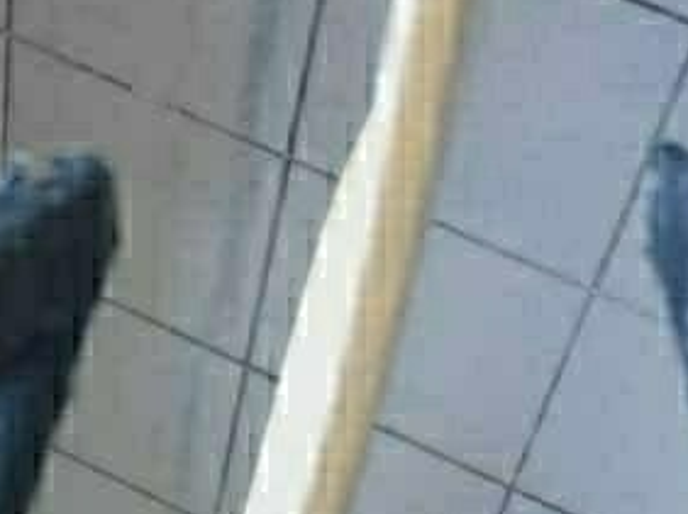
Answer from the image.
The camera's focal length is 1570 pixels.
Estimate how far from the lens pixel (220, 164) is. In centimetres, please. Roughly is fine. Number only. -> 133
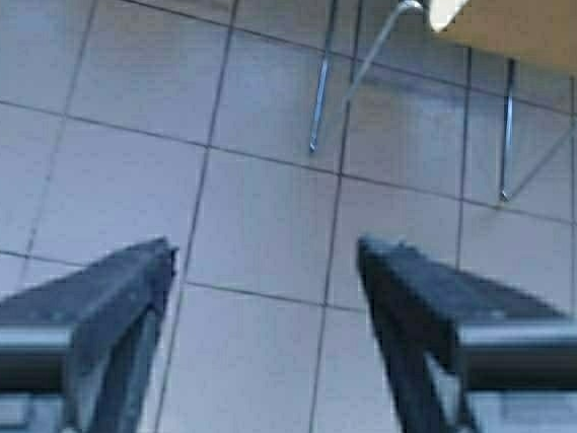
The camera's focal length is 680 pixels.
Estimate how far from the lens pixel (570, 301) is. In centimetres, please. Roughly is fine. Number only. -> 149
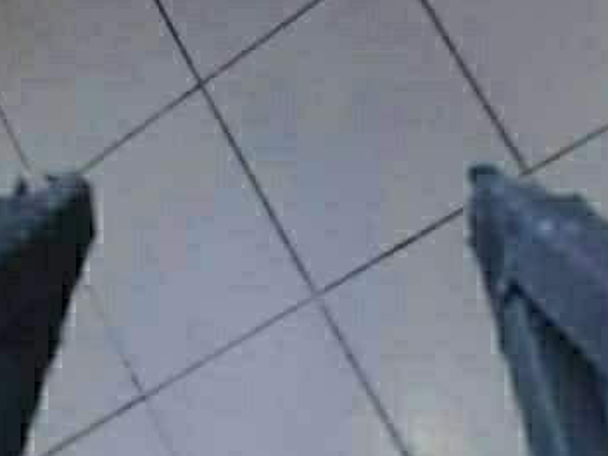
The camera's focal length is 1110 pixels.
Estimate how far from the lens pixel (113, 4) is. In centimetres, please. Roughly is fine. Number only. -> 133
